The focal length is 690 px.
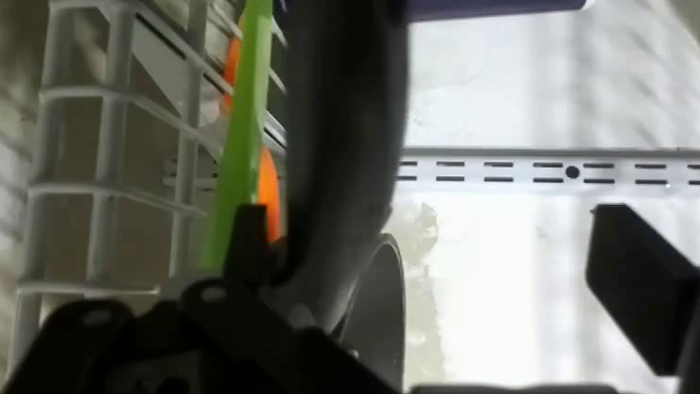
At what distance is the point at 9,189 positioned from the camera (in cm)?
56.0

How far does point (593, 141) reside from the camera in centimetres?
49.9

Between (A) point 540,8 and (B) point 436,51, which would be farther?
(B) point 436,51

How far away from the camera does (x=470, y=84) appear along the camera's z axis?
0.513m

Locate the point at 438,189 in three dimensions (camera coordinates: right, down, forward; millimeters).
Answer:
(64, -6, 509)

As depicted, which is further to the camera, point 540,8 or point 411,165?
point 411,165

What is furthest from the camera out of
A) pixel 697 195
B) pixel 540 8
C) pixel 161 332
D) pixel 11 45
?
pixel 11 45

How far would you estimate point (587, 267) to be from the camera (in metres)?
0.172

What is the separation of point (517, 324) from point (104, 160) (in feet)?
1.278

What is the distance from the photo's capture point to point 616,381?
1.636 ft

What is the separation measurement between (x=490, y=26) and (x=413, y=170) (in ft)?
0.398

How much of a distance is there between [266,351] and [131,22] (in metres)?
0.118

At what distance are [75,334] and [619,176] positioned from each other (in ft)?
1.467

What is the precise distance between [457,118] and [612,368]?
0.204 metres

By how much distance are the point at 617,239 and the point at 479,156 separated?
1.164 feet

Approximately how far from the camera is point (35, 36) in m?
0.557

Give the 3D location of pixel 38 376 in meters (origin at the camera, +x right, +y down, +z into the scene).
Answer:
(-0.043, 0.025, 0.095)

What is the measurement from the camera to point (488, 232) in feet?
1.679

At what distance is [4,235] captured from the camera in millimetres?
559

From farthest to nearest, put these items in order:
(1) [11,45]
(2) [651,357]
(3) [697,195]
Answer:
(1) [11,45], (3) [697,195], (2) [651,357]

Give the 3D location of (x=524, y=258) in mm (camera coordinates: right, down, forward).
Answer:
(124, 43, 508)

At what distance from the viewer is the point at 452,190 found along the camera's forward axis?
50.8cm
